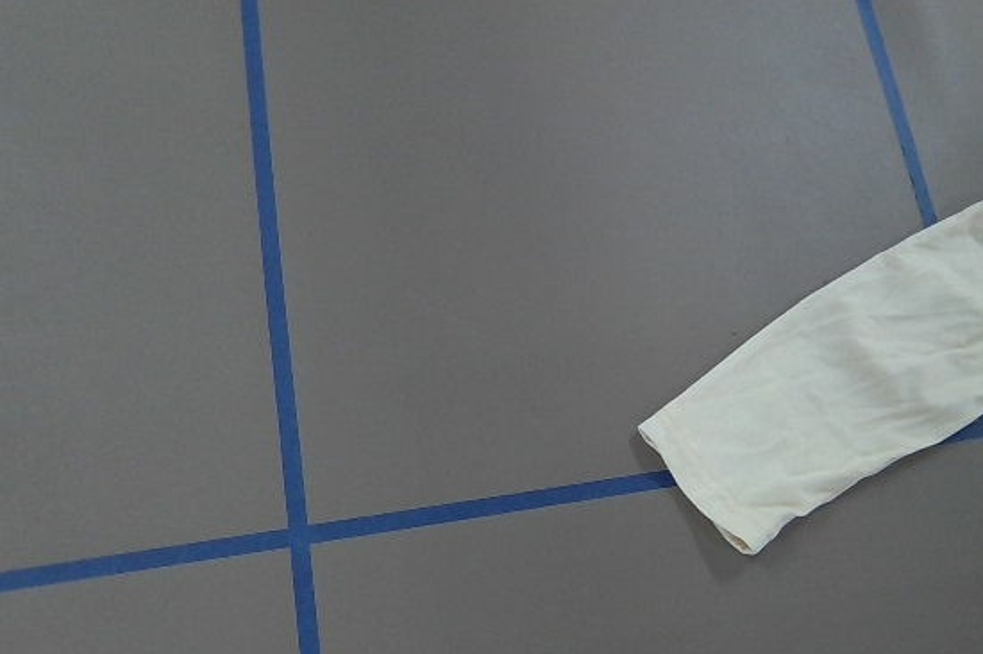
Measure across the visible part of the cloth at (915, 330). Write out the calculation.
Actual span ≈ 11.4 cm
Opposite edges: (873, 257), (969, 423)
Span in pixels = √((969 − 873)² + (423 − 257)²) = 192 px
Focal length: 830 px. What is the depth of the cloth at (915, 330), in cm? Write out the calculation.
Depth = focal length × actual span / span in pixels = 830 × 11.4 / 192 = 49.3 cm
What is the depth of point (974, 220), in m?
0.52
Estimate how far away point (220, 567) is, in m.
0.42
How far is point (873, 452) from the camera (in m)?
0.47
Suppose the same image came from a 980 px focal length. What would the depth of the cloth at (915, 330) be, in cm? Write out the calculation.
Depth = focal length × actual span / span in pixels = 980 × 11.4 / 192 = 58.2 cm
